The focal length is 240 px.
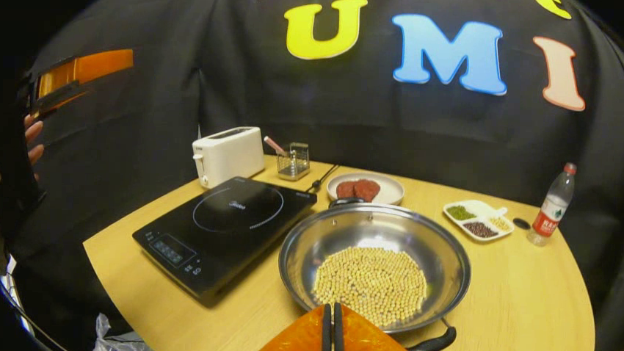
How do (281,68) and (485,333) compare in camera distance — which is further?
(281,68)

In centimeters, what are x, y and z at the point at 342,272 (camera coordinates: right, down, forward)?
(4.5, 16.6, 32.9)

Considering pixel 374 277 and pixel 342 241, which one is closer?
pixel 374 277

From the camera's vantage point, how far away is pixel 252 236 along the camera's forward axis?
370 mm

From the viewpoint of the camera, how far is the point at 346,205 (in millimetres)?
409

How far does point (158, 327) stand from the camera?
0.702 ft

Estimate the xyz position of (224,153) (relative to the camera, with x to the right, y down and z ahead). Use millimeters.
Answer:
(-241, -73, 617)

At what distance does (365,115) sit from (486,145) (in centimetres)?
41.1

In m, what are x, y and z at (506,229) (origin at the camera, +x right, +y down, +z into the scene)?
(0.454, 0.125, 0.402)

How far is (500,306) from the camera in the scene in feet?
0.725

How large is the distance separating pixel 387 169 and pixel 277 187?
1.373ft

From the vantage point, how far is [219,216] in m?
0.427

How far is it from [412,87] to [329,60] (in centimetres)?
30.3

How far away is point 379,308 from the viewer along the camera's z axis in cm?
25.4

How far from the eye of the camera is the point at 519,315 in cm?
18.9

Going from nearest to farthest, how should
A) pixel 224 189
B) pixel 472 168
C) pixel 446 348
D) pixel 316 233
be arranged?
pixel 446 348 < pixel 316 233 < pixel 224 189 < pixel 472 168

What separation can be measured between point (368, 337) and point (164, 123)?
1293 millimetres

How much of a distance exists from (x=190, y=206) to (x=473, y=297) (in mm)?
572

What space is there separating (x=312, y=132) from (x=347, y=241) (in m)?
0.594

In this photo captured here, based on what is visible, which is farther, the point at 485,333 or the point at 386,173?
the point at 386,173

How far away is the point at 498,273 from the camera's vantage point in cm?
29.2

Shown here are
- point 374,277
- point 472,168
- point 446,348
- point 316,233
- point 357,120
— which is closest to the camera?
point 446,348

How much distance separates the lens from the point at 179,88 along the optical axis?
1.017 m
